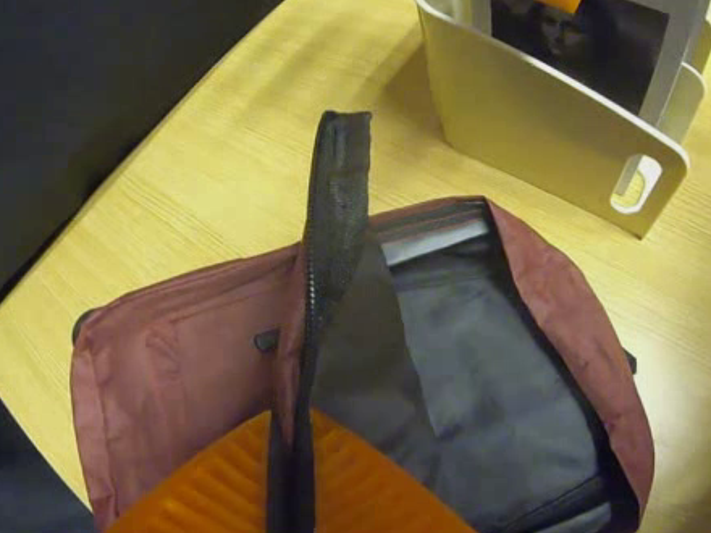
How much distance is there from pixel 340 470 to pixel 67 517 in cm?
46.8

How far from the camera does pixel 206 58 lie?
0.525 meters

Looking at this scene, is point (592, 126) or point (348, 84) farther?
point (348, 84)

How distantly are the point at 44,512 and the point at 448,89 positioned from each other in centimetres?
59.9

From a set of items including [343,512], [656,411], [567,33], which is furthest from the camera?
[656,411]

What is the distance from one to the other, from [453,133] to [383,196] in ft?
0.309

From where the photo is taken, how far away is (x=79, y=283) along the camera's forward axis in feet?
1.611

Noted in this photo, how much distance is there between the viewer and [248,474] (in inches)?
4.36

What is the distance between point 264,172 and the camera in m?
0.510

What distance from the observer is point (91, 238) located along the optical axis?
20.11 inches

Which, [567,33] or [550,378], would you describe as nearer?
[567,33]

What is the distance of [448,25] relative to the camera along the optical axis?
32.0cm

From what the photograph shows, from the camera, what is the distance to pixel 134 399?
1.050 feet

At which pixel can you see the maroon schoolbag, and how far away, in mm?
(194, 352), 332 mm

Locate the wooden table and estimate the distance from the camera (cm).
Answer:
[243,110], 54.4 cm

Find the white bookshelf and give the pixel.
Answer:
[534,110]

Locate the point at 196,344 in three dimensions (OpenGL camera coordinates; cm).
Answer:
(-10.6, -6.2, -33.4)

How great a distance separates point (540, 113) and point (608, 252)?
0.510 ft

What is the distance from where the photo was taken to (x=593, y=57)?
1.028ft

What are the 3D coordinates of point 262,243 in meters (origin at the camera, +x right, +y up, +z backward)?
(-0.087, 0.024, -0.479)
